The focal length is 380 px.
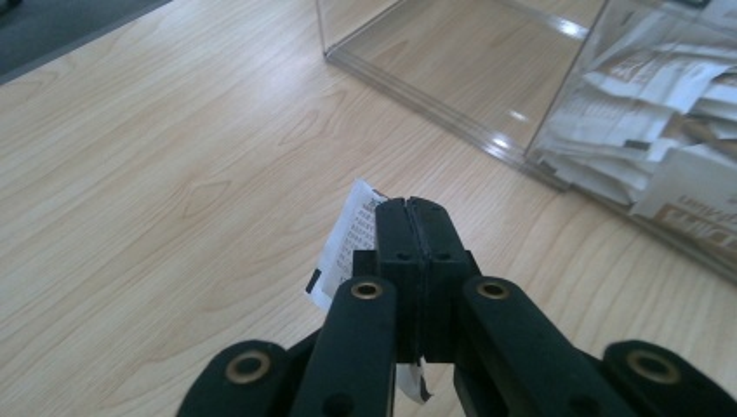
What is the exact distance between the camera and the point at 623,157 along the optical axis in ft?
0.58

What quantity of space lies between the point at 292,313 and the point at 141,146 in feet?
0.48

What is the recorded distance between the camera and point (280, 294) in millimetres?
182

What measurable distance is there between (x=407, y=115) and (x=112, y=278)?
0.19 m

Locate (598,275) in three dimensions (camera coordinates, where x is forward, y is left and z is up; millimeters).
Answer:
(187, -115, -33)

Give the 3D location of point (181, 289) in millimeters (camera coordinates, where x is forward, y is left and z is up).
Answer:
(184, 91, -39)

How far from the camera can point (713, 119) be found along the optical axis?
0.17m

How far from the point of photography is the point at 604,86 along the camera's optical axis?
0.609ft

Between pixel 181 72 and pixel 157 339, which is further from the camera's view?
pixel 181 72

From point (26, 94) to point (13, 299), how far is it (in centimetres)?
15.5

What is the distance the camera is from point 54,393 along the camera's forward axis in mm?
160

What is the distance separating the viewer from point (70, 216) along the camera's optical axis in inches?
8.10

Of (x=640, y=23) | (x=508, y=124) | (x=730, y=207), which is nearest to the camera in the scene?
(x=730, y=207)

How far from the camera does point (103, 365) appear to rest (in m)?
0.17

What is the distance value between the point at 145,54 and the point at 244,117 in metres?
0.11

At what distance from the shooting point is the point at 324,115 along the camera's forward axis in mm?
245

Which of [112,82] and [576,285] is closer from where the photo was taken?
[576,285]
